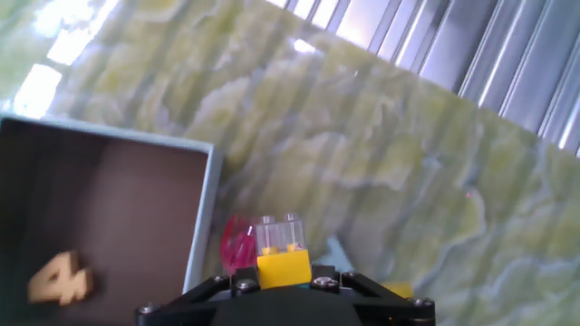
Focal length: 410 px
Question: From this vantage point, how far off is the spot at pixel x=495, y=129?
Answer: about 35.1 centimeters

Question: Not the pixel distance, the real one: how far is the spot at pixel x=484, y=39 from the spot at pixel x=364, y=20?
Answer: about 10.7 centimeters

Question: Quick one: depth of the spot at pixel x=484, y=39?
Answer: about 35.9 centimeters

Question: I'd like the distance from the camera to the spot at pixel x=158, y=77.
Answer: about 33.5 centimeters

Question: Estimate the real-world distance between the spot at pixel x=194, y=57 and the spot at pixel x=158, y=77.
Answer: about 3.4 centimeters

